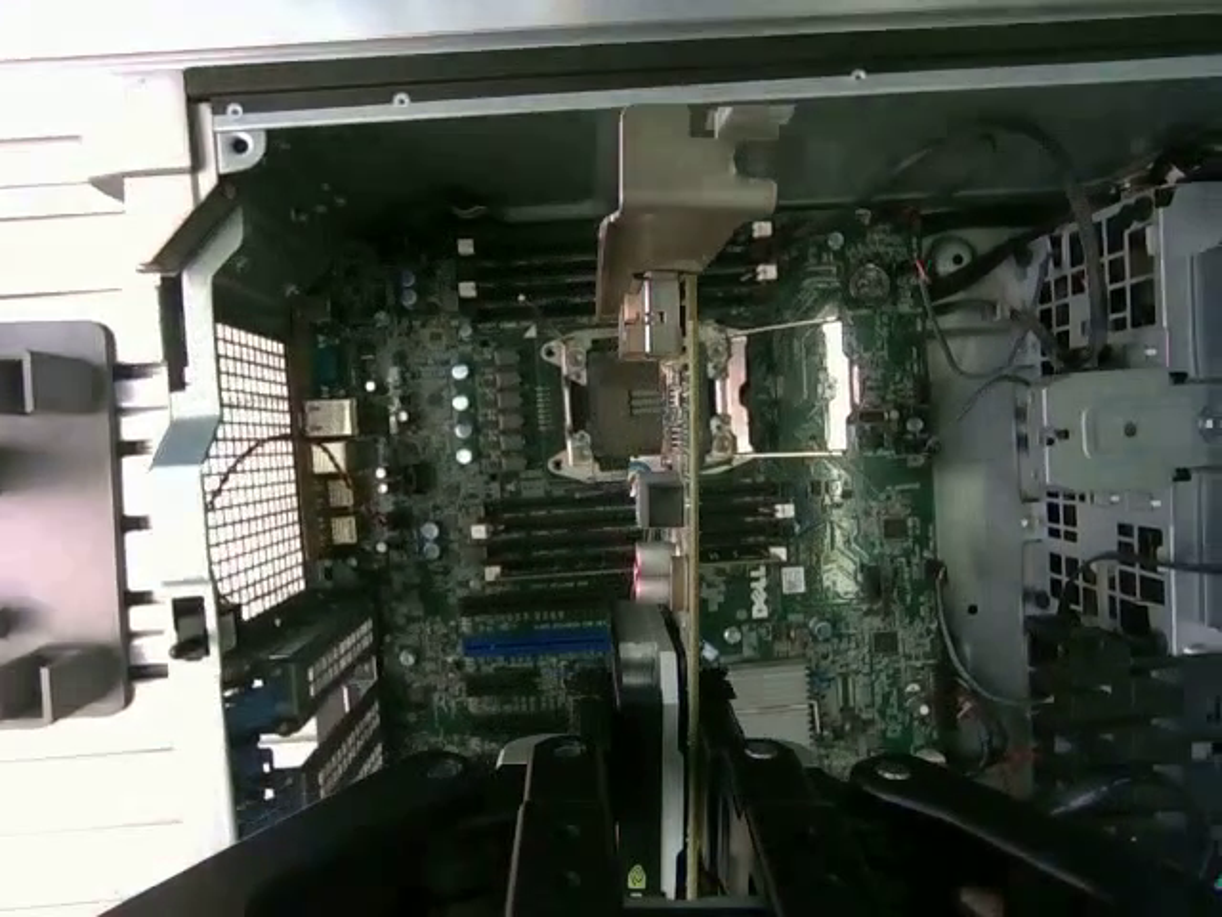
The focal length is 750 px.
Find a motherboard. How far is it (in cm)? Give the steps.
Pixel: (485, 430)
Edge pixels: (318, 500), (930, 492)
Apparent span = sqrt((930 - 318)**2 + (500 - 492)**2) = 612 px
Real span ~ 30.6 cm
Depth = focal length * real span / apparent span = 750 * 30.6 / 612 = 37.5 cm
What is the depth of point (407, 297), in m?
0.37
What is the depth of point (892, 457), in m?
0.38
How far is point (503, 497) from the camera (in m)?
0.38
